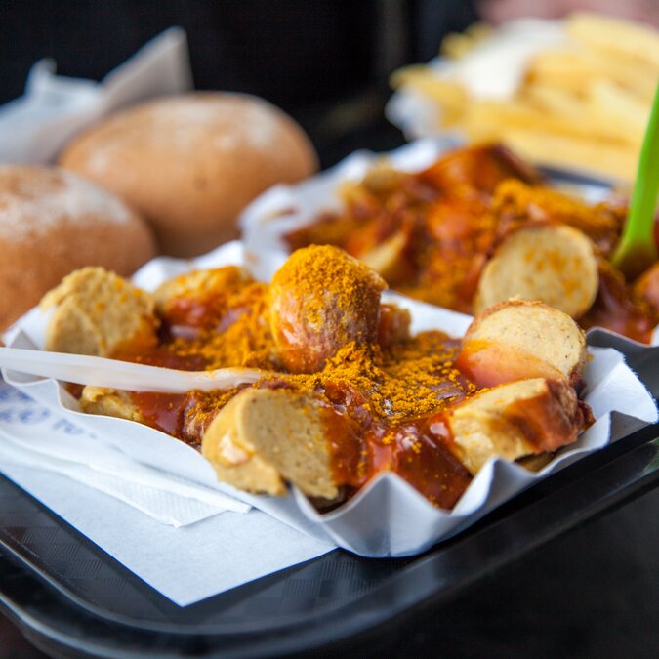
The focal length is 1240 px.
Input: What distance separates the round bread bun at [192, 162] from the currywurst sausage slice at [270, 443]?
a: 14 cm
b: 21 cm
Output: b: 21 cm
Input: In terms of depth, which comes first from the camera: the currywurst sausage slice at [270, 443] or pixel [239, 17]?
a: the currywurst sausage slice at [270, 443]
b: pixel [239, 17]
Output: a: the currywurst sausage slice at [270, 443]
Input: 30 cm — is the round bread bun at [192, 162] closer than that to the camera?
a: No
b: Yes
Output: a: No
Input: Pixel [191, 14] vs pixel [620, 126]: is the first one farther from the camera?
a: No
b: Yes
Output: b: Yes
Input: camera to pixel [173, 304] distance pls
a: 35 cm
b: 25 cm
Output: a: 35 cm
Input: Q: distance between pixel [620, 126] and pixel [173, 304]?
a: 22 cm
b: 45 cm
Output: a: 22 cm
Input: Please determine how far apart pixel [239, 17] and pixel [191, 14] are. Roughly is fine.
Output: 3 cm.
